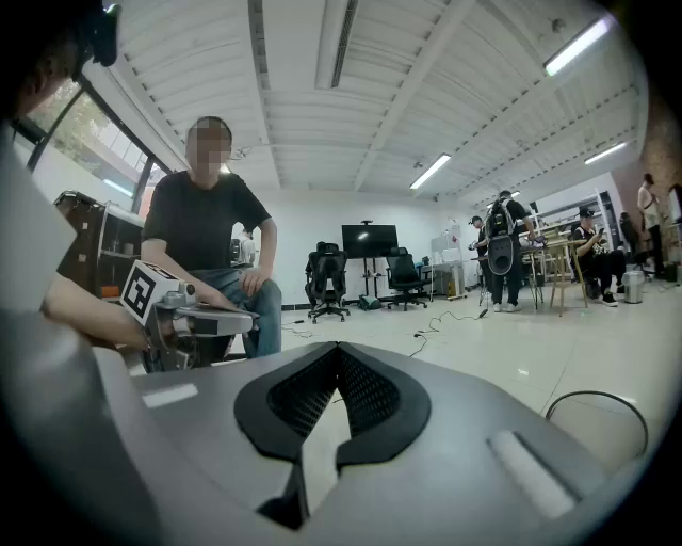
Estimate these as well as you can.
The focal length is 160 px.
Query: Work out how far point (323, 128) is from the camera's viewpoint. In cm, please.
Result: 209.1
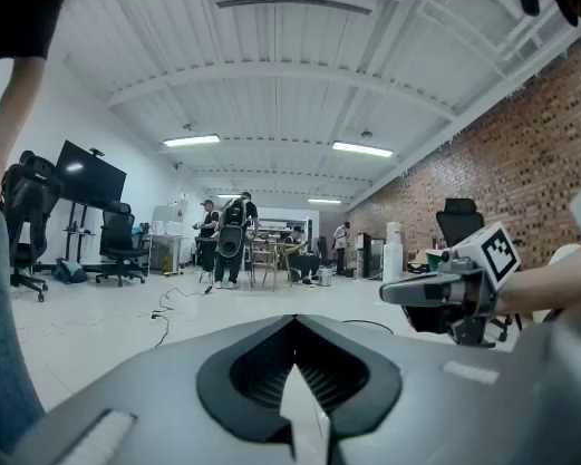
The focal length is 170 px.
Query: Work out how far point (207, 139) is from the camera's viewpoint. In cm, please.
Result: 269.6
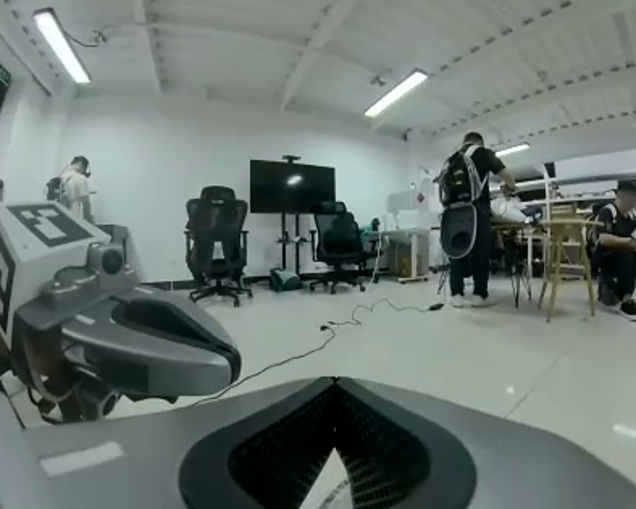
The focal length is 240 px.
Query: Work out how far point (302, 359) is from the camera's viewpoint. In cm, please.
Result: 112.4
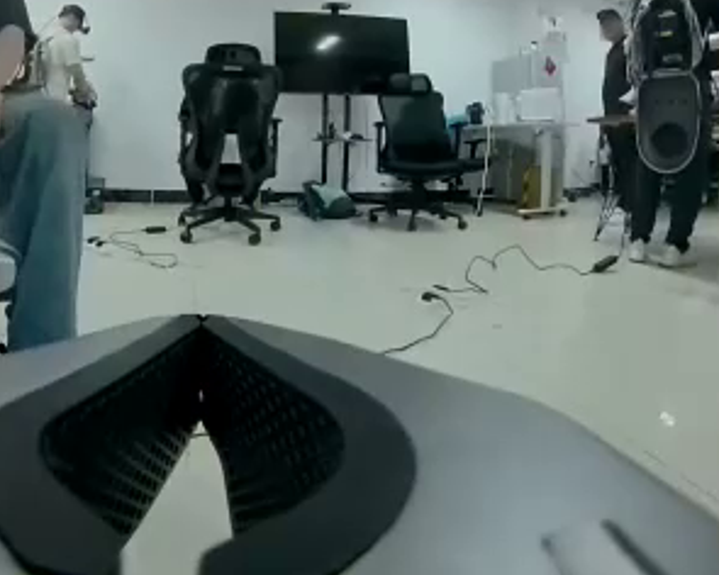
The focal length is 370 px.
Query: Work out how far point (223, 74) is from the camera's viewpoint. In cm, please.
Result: 162.4
